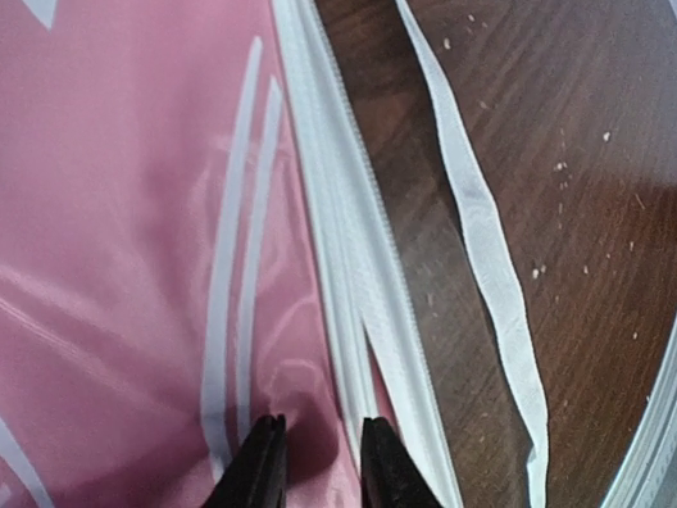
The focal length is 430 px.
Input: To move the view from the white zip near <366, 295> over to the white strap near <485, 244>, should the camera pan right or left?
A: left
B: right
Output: B
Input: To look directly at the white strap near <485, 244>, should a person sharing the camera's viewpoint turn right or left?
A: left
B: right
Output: B
